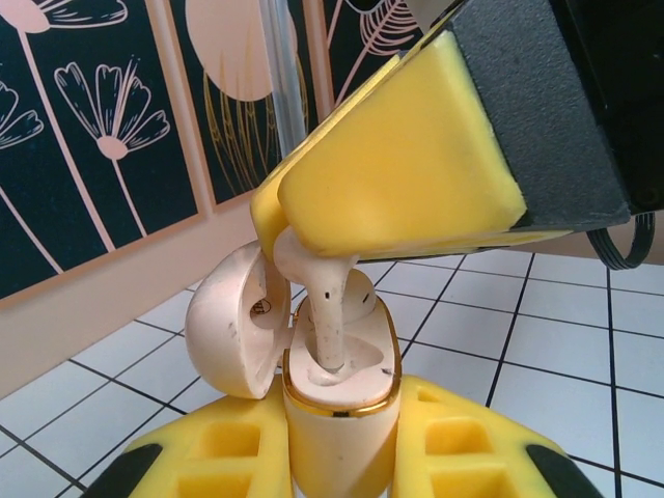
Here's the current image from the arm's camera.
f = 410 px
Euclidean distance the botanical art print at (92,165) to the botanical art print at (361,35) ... 50.2cm
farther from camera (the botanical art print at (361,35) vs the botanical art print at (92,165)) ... The botanical art print at (361,35)
